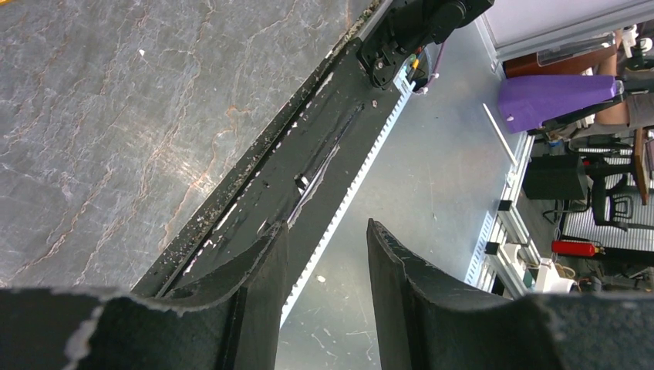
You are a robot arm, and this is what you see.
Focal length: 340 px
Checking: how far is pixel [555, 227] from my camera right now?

148.2 inches.

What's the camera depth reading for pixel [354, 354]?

17.3 inches.

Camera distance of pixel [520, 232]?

30.3 inches.

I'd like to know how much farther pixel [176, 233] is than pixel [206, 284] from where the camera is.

8.6 inches.

